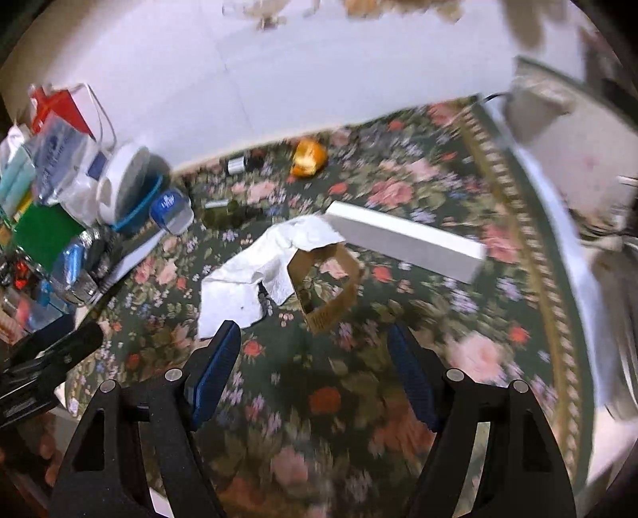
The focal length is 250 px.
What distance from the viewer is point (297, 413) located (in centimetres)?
17.8

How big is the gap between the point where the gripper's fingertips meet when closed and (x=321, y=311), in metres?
0.087

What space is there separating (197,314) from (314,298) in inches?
5.64

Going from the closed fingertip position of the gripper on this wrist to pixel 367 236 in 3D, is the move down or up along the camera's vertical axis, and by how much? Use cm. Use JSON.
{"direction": "up", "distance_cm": 6.3}

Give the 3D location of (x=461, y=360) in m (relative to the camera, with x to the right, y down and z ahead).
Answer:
(0.125, 0.082, 0.167)

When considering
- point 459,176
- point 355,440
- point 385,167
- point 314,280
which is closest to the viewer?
point 355,440

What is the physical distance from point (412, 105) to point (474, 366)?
385 millimetres

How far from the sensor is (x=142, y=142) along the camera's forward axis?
404 millimetres

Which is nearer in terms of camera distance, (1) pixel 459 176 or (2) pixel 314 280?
(2) pixel 314 280

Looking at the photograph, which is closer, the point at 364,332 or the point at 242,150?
the point at 364,332

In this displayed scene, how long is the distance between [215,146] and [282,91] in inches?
7.15

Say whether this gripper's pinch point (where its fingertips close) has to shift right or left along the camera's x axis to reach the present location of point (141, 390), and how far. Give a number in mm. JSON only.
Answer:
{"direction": "left", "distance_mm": 62}

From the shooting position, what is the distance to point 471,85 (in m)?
0.258

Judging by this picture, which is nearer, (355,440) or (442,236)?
(355,440)

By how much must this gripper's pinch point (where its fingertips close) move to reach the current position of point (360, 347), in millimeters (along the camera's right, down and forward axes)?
(40, 36, 72)

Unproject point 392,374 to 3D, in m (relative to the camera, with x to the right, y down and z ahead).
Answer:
(0.065, 0.092, 0.180)

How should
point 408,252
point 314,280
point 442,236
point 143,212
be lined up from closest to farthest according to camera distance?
point 442,236 < point 408,252 < point 314,280 < point 143,212

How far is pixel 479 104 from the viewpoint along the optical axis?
0.829ft

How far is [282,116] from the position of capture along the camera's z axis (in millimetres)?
370

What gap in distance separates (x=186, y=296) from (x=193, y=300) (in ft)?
0.055

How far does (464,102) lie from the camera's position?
0.282m

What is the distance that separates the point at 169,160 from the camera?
44.8 cm

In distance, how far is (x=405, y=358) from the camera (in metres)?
0.090

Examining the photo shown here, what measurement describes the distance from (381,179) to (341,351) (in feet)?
0.793

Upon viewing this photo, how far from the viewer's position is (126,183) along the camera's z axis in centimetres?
33.2

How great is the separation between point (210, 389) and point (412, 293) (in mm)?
195

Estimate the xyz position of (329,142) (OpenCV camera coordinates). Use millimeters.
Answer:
(29, -207, 386)
